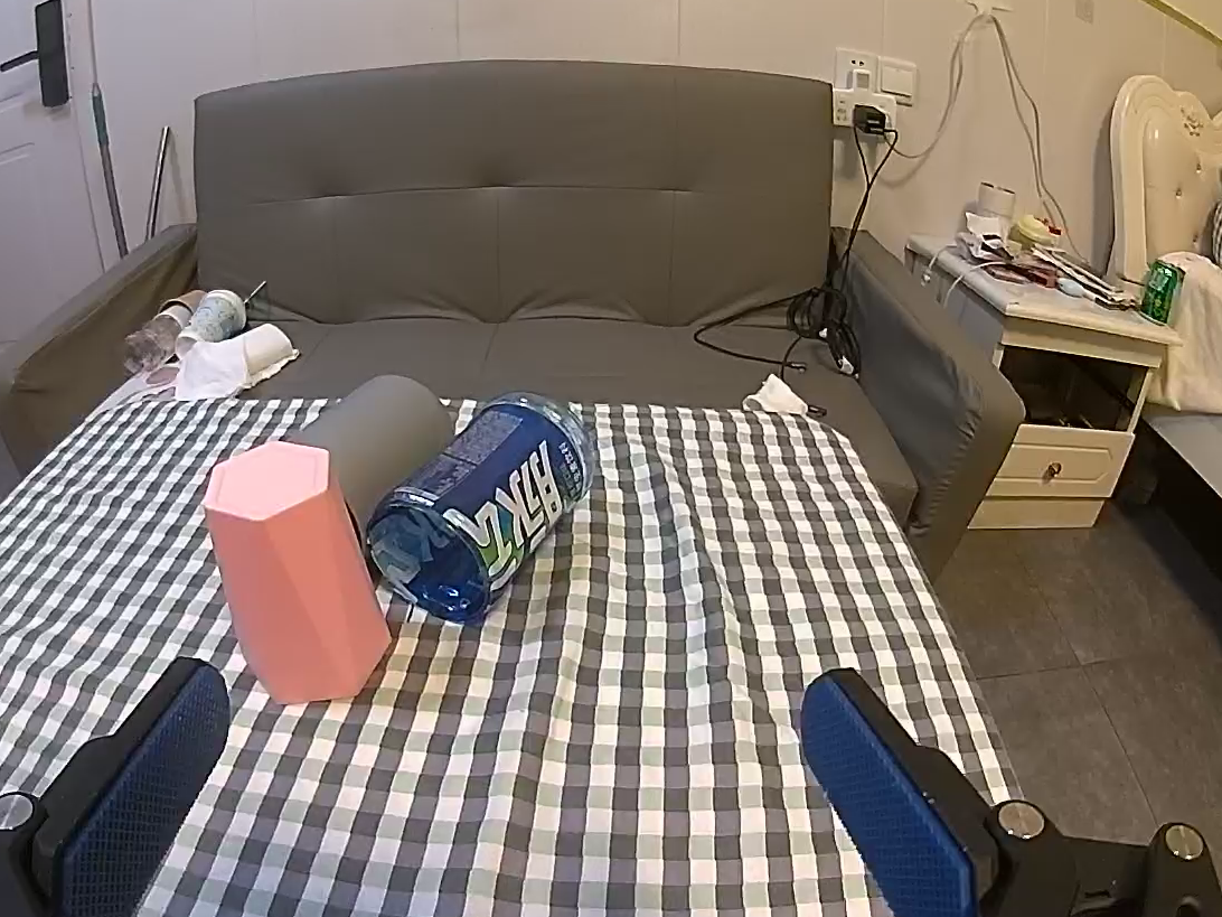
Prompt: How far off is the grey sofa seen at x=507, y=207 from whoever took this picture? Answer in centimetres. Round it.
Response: 109 cm.

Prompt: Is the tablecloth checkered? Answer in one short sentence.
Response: Yes, the tablecloth is checkered.

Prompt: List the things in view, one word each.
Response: Sofa, tablecloth, bottle, container, cables, nightstand, can, tissues, door, gripper

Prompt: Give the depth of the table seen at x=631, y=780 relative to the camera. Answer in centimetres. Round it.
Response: 24 cm.

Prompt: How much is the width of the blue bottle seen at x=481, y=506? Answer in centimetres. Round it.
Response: 6 cm.

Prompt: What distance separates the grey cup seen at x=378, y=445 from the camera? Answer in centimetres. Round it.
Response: 33 cm.

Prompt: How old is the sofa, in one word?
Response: Unknown

